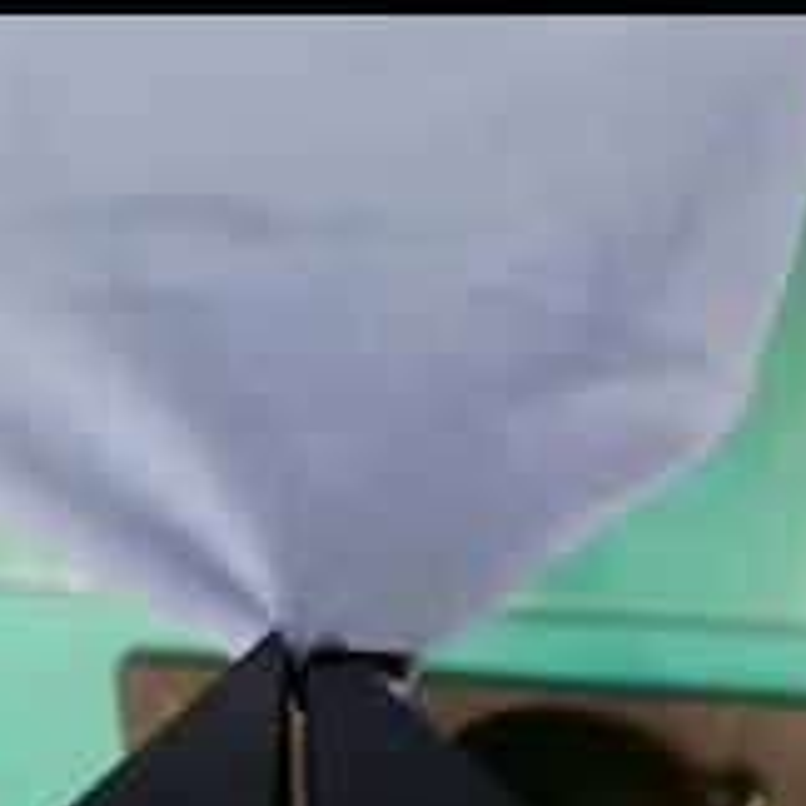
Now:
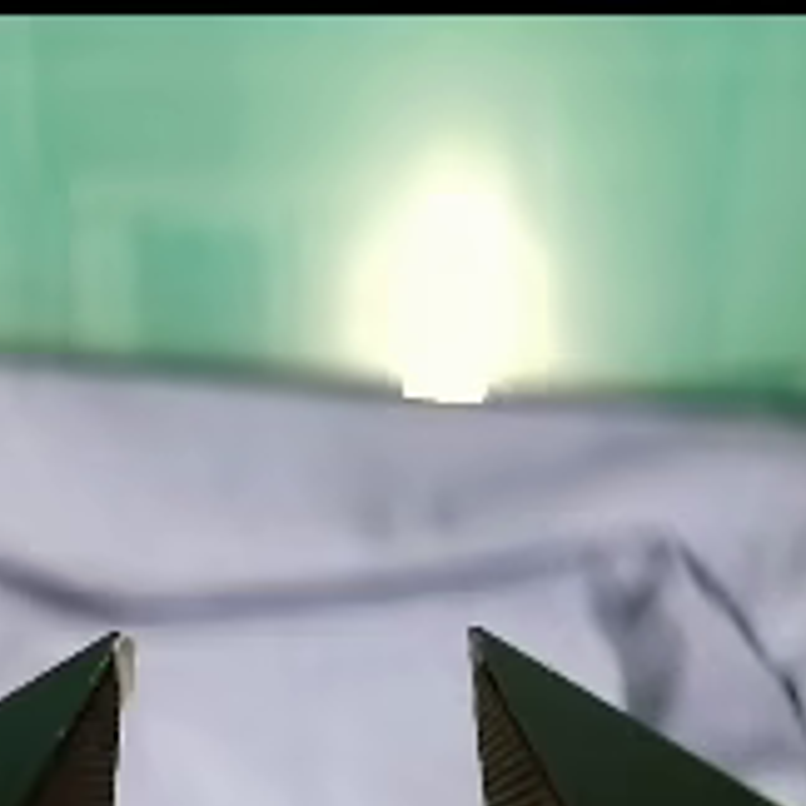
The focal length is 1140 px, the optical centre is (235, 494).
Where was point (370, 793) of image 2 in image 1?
out of view
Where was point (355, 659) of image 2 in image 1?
out of view
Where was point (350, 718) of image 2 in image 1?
out of view
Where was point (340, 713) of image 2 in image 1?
out of view
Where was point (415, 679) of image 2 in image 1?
out of view
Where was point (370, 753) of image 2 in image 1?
out of view
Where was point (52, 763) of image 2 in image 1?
on the gripper
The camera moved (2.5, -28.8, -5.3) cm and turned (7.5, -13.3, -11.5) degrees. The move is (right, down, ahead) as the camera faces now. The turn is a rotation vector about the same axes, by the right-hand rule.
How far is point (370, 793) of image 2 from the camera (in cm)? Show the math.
In image 1: out of view, so can't triangulate
Depth by eye ≈ 32.5 cm
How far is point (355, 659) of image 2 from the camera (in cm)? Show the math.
In image 1: out of view, so can't triangulate
Depth by eye ≈ 31.9 cm
